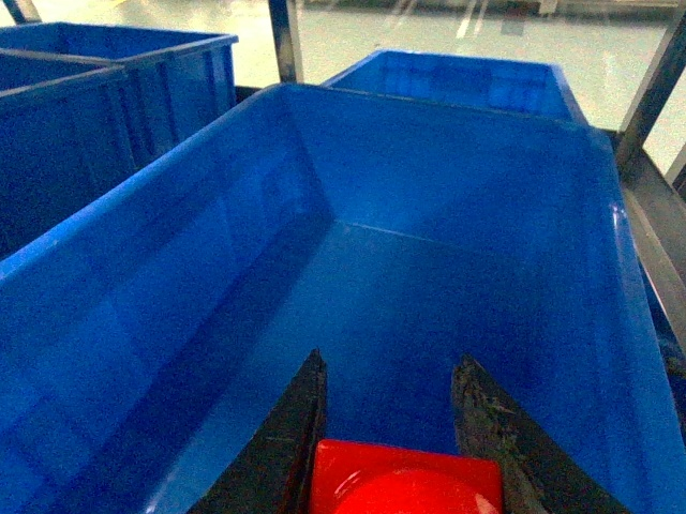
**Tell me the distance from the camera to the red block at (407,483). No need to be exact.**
7 centimeters

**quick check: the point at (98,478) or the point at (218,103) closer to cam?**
the point at (98,478)

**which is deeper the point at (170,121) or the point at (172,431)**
the point at (170,121)

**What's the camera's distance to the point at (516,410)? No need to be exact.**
8 centimeters

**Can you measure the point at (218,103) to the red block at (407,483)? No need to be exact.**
94 centimeters

